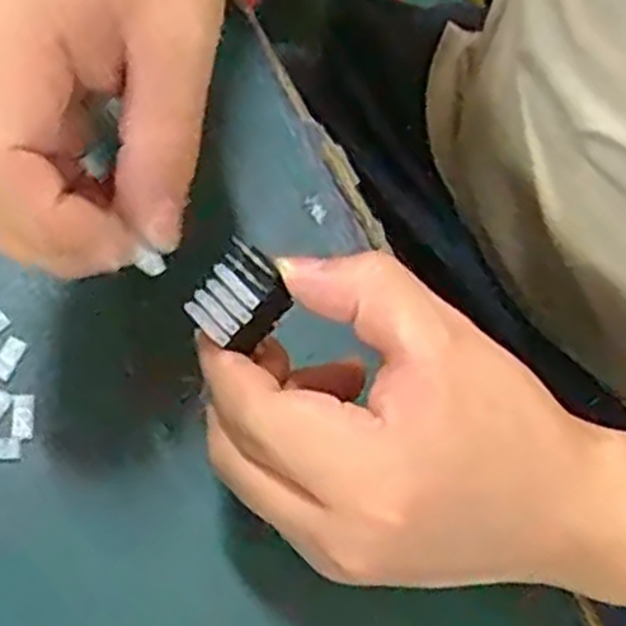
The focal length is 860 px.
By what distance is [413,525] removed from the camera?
8.98 inches

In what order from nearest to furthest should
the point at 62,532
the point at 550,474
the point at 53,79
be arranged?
1. the point at 53,79
2. the point at 550,474
3. the point at 62,532

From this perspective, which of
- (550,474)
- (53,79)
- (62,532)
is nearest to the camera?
(53,79)

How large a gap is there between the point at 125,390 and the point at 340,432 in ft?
0.351

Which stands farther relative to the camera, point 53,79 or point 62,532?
point 62,532

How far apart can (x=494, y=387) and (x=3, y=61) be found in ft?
0.521

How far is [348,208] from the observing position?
13.68 inches

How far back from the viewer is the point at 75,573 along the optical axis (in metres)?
0.284

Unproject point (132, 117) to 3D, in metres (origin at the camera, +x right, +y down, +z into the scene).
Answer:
(-0.051, -0.055, 0.241)

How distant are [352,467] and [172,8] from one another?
0.447 ft

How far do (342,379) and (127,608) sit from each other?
0.349ft

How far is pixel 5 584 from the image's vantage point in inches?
10.97

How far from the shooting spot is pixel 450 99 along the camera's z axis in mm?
500

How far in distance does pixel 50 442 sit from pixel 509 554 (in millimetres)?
159

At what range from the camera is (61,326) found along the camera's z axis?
315mm

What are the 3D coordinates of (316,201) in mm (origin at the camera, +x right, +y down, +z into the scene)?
(1, -44, 348)

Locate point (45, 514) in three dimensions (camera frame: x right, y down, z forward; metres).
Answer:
(-0.094, 0.071, 0.290)

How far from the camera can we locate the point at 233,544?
0.291 m

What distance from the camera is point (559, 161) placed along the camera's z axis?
0.374 m

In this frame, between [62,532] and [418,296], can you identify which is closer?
[418,296]

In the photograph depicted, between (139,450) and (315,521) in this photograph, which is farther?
(139,450)

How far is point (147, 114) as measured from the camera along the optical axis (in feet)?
0.793

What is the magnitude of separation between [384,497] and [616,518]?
0.243 feet
